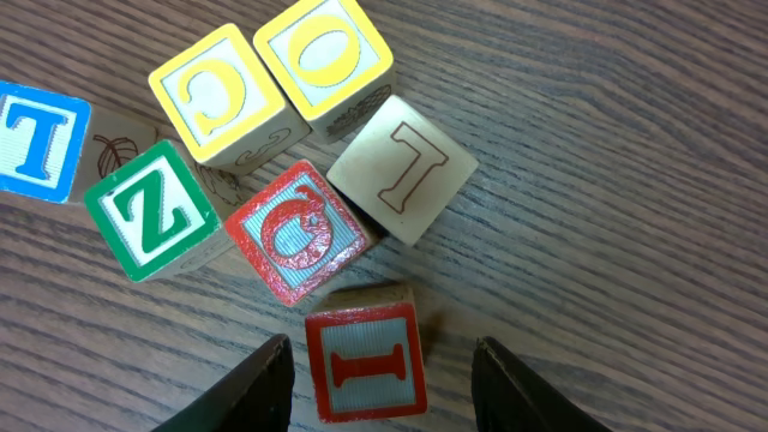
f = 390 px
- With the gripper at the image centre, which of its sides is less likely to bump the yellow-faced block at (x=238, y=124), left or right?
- Right
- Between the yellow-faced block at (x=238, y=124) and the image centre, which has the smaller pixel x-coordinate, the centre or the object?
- The object
